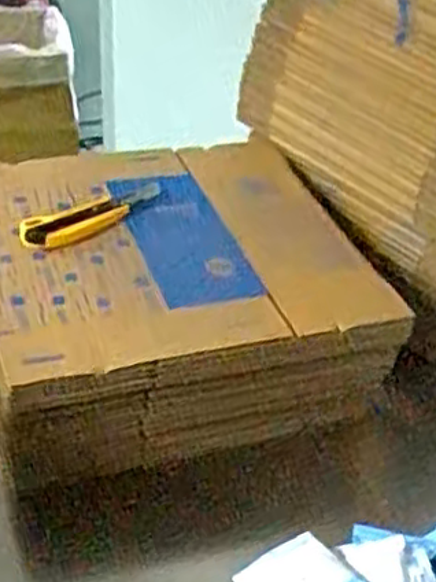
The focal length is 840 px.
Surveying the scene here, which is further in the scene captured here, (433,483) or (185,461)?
(433,483)

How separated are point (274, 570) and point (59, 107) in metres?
1.87

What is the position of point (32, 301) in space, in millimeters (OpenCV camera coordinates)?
(-188, 12, 854)

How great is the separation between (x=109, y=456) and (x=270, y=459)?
0.608 ft

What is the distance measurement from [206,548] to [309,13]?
69.0 cm

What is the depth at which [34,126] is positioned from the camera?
8.095 feet

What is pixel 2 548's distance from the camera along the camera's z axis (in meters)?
0.92

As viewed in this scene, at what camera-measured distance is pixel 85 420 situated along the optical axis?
2.785ft

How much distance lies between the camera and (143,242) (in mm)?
999

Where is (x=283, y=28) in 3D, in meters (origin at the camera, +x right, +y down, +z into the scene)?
(0.085, -0.335, 1.152)

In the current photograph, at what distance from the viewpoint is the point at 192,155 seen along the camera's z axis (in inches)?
44.25

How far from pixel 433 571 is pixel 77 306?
0.44 metres

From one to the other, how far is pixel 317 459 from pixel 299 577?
0.739ft

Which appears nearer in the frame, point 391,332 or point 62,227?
point 391,332

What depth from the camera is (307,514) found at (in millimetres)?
986

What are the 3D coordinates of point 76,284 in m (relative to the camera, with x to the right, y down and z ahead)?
(-0.149, -0.004, 0.889)

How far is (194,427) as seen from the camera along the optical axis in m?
0.89

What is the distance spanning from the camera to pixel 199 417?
882 millimetres

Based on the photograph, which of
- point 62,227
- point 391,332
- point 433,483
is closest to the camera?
point 391,332

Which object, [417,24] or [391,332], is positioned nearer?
[391,332]

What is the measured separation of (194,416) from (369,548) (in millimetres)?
227

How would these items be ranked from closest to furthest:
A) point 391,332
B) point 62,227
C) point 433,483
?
point 391,332
point 62,227
point 433,483

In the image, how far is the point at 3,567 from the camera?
3.071 feet
